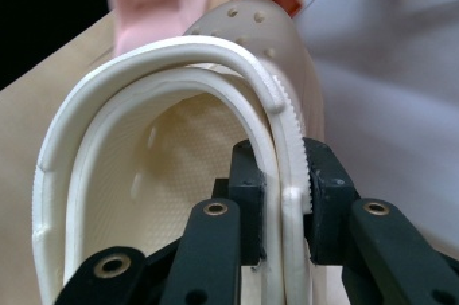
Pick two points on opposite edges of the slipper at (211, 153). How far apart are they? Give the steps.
True size ≈ 8.2 cm
Opposite edges: (41, 153), (304, 153)
Size in pixels = 304 - 41 = 263 px
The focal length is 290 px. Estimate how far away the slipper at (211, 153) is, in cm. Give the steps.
Depth = focal length · true size / size in pixels = 290 · 8.2 / 263 = 9.0 cm
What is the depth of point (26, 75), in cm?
35.4
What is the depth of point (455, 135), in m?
0.208
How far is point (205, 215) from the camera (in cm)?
6.9
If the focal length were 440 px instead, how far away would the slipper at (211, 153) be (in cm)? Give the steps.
Depth = focal length · true size / size in pixels = 440 · 8.2 / 263 = 13.7 cm
